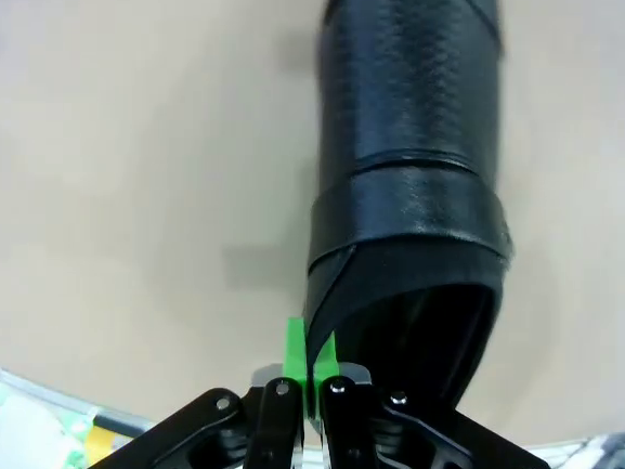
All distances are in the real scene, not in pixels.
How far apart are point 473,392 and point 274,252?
0.18 metres

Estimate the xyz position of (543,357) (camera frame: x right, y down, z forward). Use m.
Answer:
(0.169, 0.090, 0.243)

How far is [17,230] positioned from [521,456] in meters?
0.29

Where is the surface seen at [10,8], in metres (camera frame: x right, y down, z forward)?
(-0.190, -0.143, 0.162)

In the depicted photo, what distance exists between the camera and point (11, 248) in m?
0.22

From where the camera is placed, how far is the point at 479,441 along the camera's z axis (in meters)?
0.09

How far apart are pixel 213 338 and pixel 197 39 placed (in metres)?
0.18

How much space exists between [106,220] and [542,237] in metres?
0.26

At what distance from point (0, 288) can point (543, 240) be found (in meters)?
0.38

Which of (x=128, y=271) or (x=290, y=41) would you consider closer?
(x=290, y=41)

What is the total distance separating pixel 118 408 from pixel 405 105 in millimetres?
297

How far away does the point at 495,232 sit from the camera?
0.11 m

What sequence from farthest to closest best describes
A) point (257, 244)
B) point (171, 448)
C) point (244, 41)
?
point (257, 244), point (244, 41), point (171, 448)

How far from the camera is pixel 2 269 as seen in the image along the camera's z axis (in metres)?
0.23

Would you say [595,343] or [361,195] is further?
[595,343]

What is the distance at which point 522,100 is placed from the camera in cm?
18.4

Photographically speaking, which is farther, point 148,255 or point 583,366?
point 583,366

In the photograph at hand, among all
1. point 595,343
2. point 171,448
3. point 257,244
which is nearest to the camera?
point 171,448

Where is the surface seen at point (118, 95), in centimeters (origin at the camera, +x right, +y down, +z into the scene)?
(-10.5, -7.5, 18.6)

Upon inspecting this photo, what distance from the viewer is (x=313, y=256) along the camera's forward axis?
128 millimetres

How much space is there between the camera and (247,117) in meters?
0.19

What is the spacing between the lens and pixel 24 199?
8.14 inches

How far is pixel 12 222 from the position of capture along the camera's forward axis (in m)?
0.21
